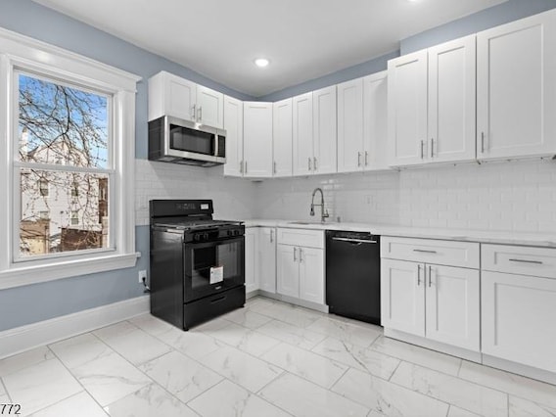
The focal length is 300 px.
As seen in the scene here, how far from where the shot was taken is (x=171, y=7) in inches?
96.4

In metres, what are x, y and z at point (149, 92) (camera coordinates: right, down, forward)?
(-1.34, -1.21, 3.12)

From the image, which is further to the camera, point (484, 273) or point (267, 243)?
point (267, 243)

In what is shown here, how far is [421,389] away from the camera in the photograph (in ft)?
5.88

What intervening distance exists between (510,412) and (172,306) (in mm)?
2558

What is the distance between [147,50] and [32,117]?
1.30 m

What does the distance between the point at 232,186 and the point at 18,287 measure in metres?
2.44

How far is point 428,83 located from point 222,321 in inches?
113

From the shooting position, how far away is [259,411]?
5.31ft

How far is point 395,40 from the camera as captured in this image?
2950 mm

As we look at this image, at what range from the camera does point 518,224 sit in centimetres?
238

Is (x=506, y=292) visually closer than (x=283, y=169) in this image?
Yes

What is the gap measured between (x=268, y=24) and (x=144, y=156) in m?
1.78

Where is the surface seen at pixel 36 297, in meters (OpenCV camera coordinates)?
(-1.93, 0.71, 2.41)

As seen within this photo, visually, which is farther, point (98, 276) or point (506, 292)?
point (98, 276)

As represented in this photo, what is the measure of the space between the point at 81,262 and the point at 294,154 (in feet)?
8.10

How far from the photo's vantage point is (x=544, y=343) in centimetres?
183

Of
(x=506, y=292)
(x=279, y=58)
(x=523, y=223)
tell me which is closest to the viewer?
(x=506, y=292)

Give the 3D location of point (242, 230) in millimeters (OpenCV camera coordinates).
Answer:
(-391, 242, 3269)

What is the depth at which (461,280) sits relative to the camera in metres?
2.13

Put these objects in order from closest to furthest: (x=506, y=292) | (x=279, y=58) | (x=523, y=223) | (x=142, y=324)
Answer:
(x=506, y=292)
(x=523, y=223)
(x=142, y=324)
(x=279, y=58)

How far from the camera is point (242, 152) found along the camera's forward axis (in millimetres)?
3774

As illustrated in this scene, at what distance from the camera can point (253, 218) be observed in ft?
14.7
